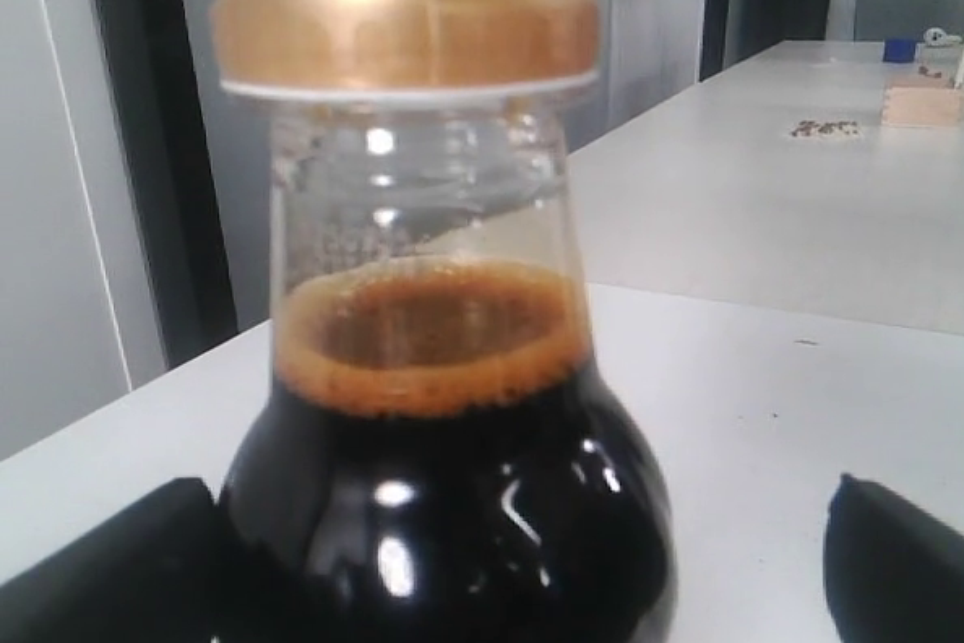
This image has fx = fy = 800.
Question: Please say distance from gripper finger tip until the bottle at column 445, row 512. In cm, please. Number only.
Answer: 3.2

